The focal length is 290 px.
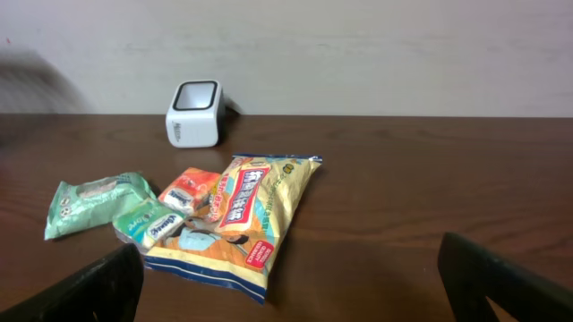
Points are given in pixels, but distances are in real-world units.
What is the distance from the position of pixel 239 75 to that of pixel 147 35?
0.624 feet

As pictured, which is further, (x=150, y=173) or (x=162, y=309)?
(x=150, y=173)

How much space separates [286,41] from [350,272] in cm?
40.8

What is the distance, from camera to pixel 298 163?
36.0 centimetres

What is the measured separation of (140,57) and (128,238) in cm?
41.7

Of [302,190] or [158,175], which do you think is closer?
[302,190]

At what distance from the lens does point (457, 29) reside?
1.560 ft

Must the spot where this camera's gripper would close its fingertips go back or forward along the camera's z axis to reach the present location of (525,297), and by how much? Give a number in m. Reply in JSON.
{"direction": "back", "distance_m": 0.033}

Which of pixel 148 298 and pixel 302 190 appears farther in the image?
pixel 302 190

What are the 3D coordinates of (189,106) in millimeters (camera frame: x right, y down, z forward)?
(-161, -90, 493)

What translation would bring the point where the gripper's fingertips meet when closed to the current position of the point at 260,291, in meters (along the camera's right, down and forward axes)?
(-0.019, 0.073, 0.143)

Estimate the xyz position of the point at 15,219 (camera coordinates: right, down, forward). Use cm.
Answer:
(-34.6, 7.7, 37.2)

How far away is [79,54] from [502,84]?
0.82 metres

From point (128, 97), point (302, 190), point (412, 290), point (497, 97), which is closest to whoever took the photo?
point (412, 290)

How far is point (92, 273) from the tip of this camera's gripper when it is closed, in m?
0.05

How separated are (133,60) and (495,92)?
0.70 metres

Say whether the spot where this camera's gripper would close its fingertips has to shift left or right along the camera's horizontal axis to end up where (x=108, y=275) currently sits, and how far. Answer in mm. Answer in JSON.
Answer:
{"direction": "left", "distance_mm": 46}

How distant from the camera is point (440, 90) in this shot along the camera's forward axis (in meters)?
0.54

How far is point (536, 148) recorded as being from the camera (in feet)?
1.47

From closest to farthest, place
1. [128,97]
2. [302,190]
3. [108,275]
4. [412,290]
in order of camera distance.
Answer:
[108,275] → [412,290] → [302,190] → [128,97]

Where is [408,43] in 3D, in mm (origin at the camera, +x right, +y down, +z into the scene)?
(215, -201, 497)

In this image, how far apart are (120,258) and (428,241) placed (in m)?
0.30

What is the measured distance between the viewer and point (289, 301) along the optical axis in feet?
0.84

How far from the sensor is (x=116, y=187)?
13.54 inches

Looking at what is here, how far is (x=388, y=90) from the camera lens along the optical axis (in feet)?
1.80

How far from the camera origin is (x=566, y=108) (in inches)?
20.59

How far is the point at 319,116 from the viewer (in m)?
0.59
